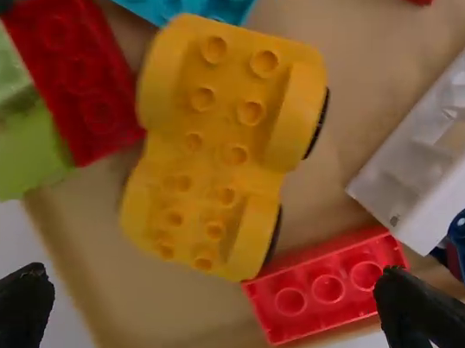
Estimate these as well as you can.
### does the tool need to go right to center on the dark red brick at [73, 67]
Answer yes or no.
No.

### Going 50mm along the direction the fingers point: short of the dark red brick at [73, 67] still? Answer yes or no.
Yes.

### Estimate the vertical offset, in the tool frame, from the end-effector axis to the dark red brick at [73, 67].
Up 48mm.

